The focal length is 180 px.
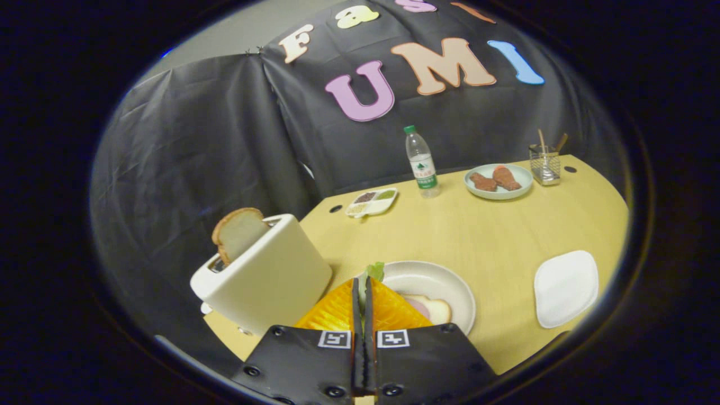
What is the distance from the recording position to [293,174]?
957 mm

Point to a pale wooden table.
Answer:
(506, 236)

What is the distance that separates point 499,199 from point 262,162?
40.13 inches

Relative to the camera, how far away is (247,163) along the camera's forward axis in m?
0.744

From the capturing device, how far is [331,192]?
108.6 cm

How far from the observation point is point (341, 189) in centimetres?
107.5

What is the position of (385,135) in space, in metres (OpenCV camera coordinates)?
(0.100, -0.416, 0.830)

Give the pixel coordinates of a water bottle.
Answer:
(422, 163)

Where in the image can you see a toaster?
(270, 276)

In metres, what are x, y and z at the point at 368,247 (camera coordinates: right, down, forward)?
(0.007, 0.102, 0.423)

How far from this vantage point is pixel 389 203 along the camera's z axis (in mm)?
575

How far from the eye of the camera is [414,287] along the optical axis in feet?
0.829

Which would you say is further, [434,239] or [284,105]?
[284,105]

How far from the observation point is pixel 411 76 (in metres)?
0.584

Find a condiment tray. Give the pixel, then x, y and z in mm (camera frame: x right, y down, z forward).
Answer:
(371, 203), at (22, -25, 620)

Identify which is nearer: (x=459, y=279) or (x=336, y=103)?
(x=459, y=279)

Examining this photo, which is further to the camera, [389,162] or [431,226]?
[389,162]

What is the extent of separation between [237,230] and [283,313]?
0.154 m

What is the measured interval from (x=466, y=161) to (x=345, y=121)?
641 mm

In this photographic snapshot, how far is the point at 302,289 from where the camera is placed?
0.262 meters

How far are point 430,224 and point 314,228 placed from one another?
40.9 centimetres
